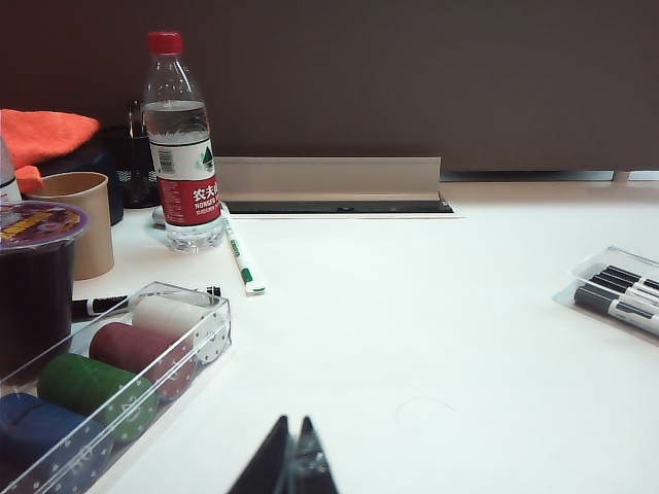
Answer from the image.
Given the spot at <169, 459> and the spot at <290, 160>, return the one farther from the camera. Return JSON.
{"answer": "spot at <290, 160>"}
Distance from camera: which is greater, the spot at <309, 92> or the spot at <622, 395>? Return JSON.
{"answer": "spot at <309, 92>"}
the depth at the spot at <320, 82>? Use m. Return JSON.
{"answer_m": 0.67}
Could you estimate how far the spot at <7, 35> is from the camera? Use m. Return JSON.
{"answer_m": 0.63}
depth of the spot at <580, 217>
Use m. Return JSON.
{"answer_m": 0.64}
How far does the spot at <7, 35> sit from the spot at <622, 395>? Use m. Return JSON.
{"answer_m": 0.82}
